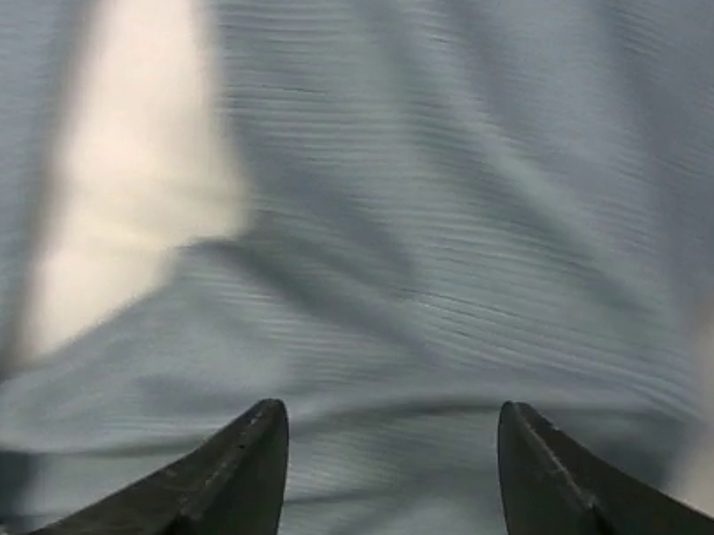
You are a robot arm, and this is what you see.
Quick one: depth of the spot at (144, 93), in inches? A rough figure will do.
Approx. 8 in

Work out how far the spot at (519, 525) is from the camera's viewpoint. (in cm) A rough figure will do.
Approx. 11 cm

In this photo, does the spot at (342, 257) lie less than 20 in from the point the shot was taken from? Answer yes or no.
Yes

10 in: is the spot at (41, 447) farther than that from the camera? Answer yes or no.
No

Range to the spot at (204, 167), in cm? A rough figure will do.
Approx. 21 cm

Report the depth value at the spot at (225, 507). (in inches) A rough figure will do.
Approx. 4 in

